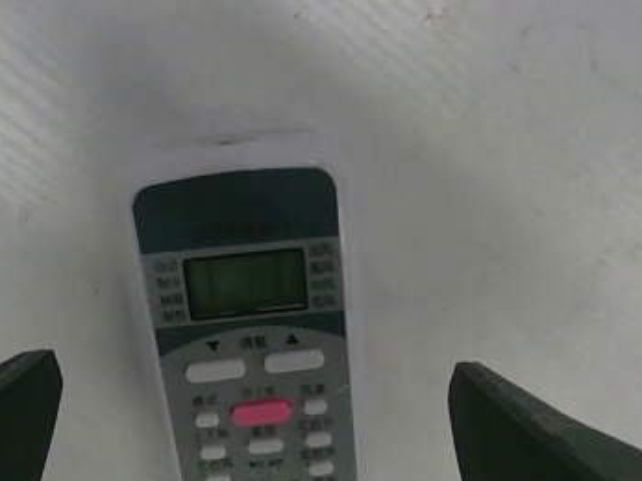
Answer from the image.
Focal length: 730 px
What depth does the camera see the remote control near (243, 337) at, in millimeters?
around 169mm
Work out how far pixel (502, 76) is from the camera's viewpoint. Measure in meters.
around 0.174m
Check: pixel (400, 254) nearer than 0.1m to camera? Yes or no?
no
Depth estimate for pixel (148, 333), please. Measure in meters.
around 0.169m
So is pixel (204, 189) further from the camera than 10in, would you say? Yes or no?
no
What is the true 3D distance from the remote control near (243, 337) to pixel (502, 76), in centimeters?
around 8.5cm
